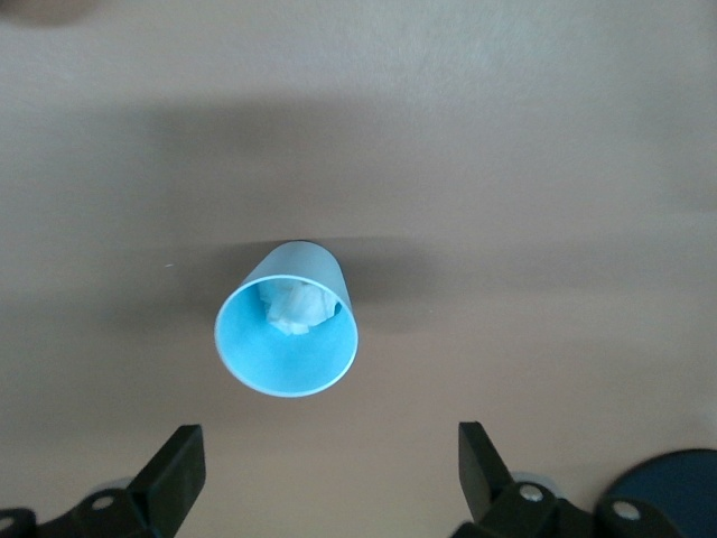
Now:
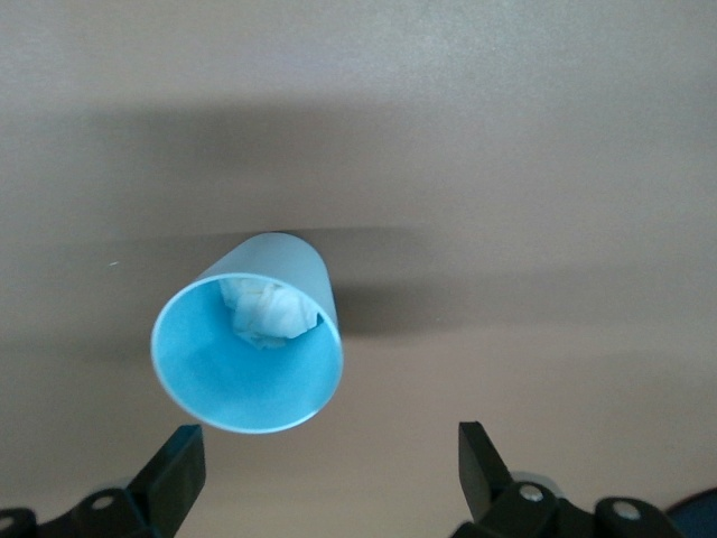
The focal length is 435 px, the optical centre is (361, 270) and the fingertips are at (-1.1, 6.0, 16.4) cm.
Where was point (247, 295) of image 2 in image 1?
[279, 291]
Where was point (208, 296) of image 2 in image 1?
[250, 294]
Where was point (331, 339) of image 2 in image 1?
[347, 325]
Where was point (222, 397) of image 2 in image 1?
[260, 369]
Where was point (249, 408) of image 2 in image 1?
[280, 378]
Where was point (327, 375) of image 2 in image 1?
[343, 354]
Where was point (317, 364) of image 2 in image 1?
[335, 346]
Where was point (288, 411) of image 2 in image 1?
[310, 381]
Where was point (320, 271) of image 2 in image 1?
[337, 273]
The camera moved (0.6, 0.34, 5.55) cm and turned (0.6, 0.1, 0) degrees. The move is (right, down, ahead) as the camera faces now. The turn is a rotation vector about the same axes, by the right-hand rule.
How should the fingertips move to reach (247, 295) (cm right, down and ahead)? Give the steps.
Match in image 1: (279, 291)
Lens distortion: small
With the camera's turn undone = (279, 291) rotated by (-0.6, -0.1, 0) degrees = (278, 296)
Disparity in x = 278 - 247 = 31 px
Pixels from centre = 278 - 361 = -83 px
Depth = (focal length · move right - pixels from centre · move ahead) / disparity = (435 · 0.6 - (-83) · 5.55) / 31 = (261 - (-460.65)) / 31 = 721.65 / 31 = 23.3 cm
Right of the camera = (x - centre x) · depth / focal length = (247 - 361) · 23.3 / 435 = -6.1 cm
Down from the camera = (y - centre y) · depth / focal length = (295 - 270) · 23.3 / 435 = 1.3 cm
Offset = (right, down, depth) - fingertips = (-6.1, 1.3, 23.3) - (-1.1, 6.0, 16.4) = (-5.0, -4.7, 6.9) cm
Between the fingers? no
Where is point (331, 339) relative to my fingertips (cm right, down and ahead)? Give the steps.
Match in image 1: (347, 325)
Lens distortion: small, but the parallax is too slight for a reliable depth
Depth ≈ 20.8 cm
Right of the camera = (x - centre x) · depth / focal length = (331 - 361) · 20.8 / 435 = -1.4 cm
Down from the camera = (y - centre y) · depth / focal length = (339 - 270) · 20.8 / 435 = 3.3 cm
Offset = (right, down, depth) - fingertips = (-1.4, 3.3, 20.8) - (-1.1, 6.0, 16.4) = (-0.3, -2.7, 4.4) cm
Between the fingers? no
